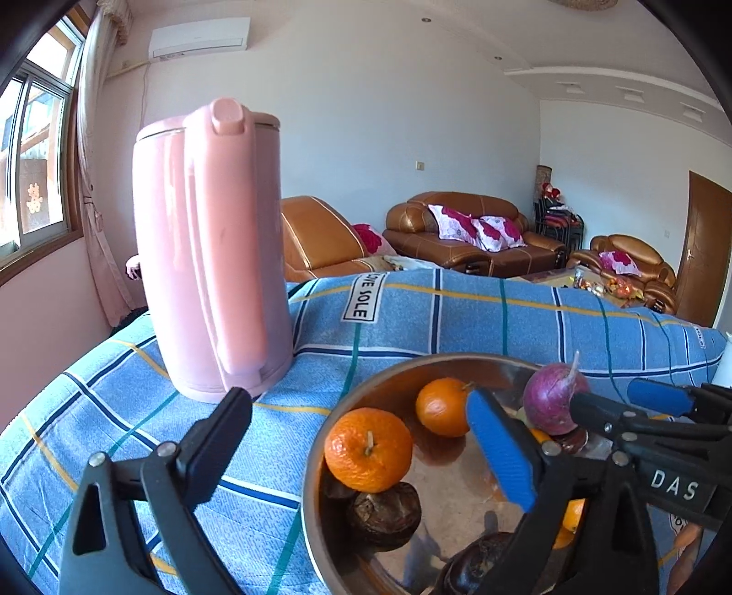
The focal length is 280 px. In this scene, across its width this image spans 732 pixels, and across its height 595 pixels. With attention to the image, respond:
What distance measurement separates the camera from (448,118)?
238.8 cm

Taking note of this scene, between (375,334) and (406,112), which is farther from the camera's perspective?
(406,112)

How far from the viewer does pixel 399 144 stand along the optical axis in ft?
7.57

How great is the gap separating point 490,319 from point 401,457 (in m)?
0.20

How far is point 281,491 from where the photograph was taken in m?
0.14

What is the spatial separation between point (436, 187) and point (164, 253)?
2.98 m

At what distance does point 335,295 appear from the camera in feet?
1.03

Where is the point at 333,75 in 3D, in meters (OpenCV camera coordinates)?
(-0.212, -2.040, 1.755)

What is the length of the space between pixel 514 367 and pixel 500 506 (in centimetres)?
11.8

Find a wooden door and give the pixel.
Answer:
(700, 247)

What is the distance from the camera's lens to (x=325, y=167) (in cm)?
212.3

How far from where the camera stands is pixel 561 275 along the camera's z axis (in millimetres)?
1586

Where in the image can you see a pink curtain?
(88, 156)

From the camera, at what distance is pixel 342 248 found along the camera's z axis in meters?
1.10

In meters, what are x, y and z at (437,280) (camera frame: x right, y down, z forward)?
(0.089, -0.037, 0.303)

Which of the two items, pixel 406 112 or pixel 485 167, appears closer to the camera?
pixel 406 112

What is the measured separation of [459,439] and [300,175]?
2.30 m

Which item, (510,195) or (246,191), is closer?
(246,191)

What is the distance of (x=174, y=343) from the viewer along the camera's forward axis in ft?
0.61

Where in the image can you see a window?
[32,151]
